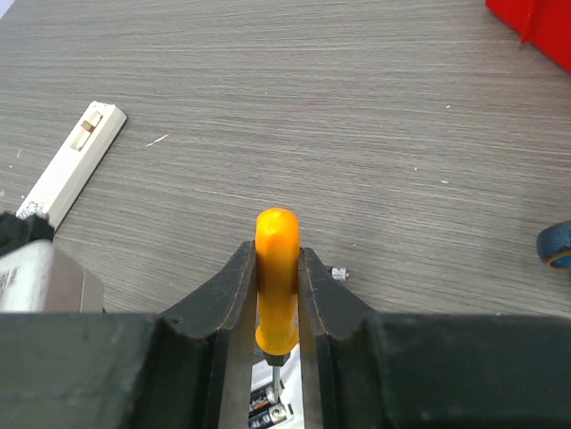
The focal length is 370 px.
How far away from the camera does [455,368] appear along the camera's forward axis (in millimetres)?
31

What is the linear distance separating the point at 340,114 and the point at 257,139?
7.3cm

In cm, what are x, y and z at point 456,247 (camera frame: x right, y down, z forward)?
(10.8, 2.1, 23.3)

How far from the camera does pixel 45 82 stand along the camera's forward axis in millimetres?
457

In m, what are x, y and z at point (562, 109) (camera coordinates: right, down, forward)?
(0.188, -0.071, 0.249)

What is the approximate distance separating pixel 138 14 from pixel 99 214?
0.919ft

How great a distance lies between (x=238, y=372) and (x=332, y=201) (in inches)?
8.41

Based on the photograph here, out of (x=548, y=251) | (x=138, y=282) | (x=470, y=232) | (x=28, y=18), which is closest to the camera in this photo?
(x=548, y=251)

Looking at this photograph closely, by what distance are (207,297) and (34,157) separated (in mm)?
408

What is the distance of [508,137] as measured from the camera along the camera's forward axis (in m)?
0.252

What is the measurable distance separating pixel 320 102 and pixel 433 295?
17.9 centimetres

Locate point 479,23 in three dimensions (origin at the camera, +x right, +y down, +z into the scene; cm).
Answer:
(15.8, -15.6, 29.8)

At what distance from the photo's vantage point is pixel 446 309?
0.220 metres

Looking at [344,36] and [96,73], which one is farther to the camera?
[96,73]

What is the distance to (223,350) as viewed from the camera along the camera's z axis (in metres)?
0.049

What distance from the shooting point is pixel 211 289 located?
9.7 centimetres

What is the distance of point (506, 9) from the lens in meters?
0.274

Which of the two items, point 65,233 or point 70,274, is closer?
point 70,274

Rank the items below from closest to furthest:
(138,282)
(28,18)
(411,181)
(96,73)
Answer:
1. (411,181)
2. (138,282)
3. (96,73)
4. (28,18)

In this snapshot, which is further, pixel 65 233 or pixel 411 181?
pixel 65 233

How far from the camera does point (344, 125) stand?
0.972 feet

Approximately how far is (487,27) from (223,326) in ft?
1.088

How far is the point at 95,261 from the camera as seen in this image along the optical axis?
31.4 centimetres
